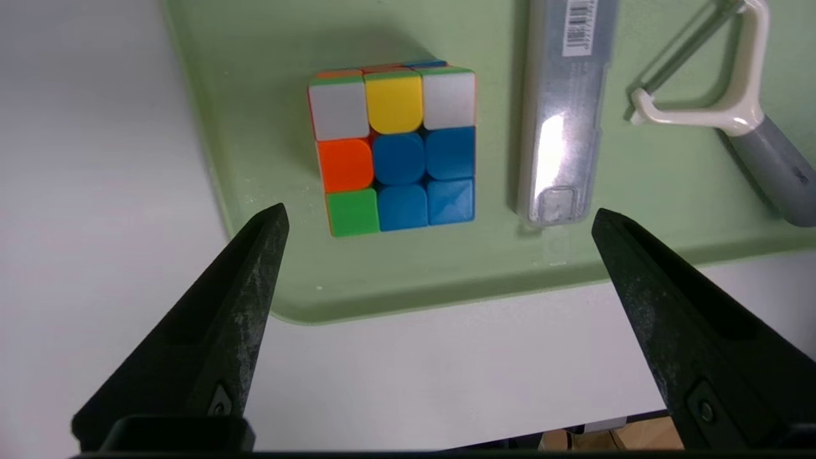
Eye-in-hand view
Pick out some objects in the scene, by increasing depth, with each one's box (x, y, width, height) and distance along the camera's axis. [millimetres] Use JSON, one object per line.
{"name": "rubik's cube", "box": [309, 61, 167, 176], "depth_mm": 141}
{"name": "green tray", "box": [166, 0, 650, 324], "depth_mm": 173}

